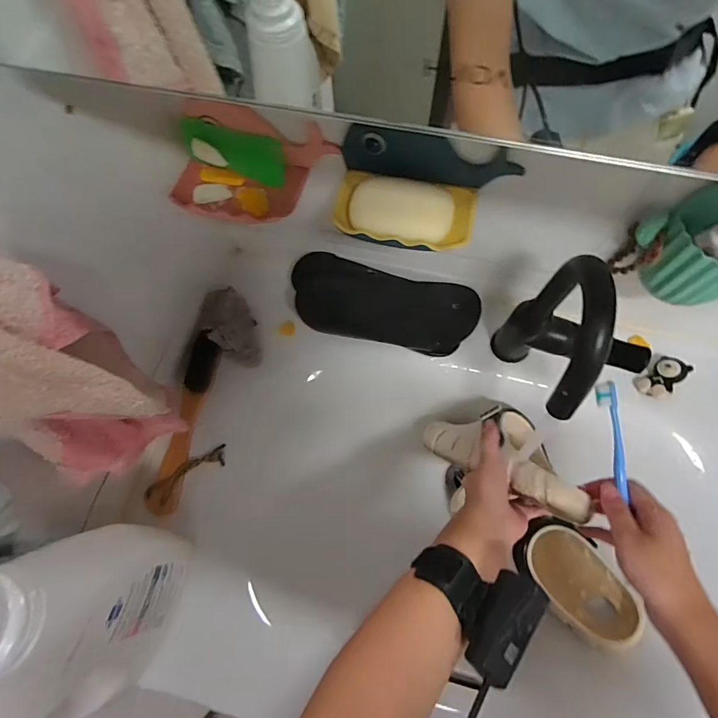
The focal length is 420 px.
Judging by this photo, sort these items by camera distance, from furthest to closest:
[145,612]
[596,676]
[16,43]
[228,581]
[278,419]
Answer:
[278,419] > [228,581] > [596,676] > [145,612] > [16,43]

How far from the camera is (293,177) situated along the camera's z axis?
421 millimetres

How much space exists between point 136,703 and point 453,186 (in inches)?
32.33

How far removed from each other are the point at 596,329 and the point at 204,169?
1.300 ft

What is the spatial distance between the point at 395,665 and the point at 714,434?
0.485m

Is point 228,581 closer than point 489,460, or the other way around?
point 489,460

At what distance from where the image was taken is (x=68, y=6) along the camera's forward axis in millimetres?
288

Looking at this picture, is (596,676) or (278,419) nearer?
(596,676)

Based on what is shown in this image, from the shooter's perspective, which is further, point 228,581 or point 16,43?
point 228,581

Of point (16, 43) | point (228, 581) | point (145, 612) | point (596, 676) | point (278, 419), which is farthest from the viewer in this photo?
point (278, 419)

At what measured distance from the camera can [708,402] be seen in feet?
1.681

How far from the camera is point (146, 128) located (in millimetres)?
377

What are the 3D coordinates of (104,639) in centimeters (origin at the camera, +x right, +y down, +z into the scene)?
(-19.3, 21.3, 31.9)

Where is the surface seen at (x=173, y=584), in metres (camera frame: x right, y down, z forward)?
(-0.184, 0.223, 0.417)

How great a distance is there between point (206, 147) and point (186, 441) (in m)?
0.331

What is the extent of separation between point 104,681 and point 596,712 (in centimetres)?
47.5

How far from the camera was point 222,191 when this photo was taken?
0.427 meters

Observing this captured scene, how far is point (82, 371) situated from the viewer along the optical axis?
0.910 feet

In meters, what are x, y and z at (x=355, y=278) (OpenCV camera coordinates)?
(-0.004, -0.103, 0.534)

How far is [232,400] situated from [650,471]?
1.836 ft

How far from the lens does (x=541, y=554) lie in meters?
0.567

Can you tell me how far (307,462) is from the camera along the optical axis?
2.092ft

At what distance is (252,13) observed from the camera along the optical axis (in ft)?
1.425
